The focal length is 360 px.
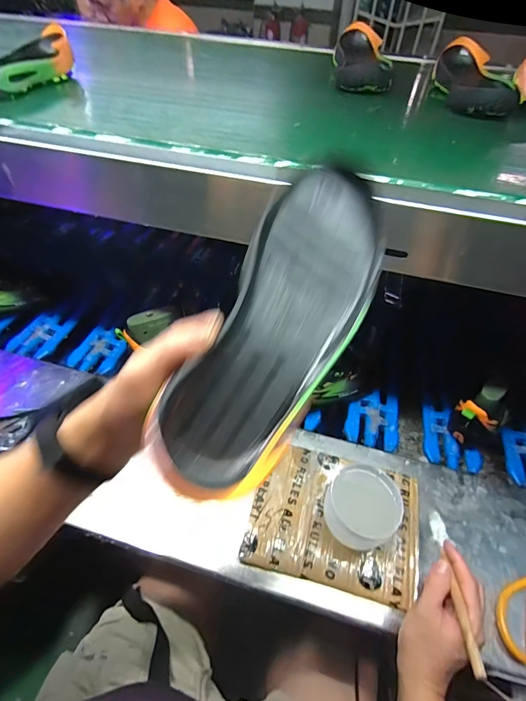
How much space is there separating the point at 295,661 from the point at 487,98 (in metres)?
0.92

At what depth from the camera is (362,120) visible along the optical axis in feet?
1.72

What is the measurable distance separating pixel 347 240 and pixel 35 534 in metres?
0.35

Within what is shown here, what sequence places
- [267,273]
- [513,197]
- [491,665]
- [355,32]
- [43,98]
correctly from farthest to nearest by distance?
[355,32] > [43,98] > [491,665] > [513,197] > [267,273]

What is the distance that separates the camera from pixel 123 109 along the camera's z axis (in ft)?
1.73

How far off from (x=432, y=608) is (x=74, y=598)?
3.040 feet

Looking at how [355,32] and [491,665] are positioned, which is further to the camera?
[355,32]

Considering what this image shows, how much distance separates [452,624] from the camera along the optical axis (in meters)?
0.38

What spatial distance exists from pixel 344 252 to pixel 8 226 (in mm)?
852

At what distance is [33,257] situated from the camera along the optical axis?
0.86 meters

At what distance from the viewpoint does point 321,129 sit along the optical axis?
0.49 metres

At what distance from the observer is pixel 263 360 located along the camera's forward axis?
24.8 centimetres

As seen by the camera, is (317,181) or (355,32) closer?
(317,181)

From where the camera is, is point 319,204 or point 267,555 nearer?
point 319,204

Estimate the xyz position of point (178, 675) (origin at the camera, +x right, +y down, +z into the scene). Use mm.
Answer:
(-117, 449, 499)

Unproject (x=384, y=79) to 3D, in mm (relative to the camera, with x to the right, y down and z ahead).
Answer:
(199, -442, 590)

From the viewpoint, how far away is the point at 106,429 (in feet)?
0.86

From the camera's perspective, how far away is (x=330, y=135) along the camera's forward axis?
0.47 meters

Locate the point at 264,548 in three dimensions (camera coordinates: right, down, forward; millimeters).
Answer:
(2, 267, 488)

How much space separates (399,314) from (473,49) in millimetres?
526

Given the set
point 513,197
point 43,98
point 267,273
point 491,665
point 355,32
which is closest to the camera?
point 267,273

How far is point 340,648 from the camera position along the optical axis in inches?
23.42

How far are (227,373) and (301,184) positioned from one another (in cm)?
15.0
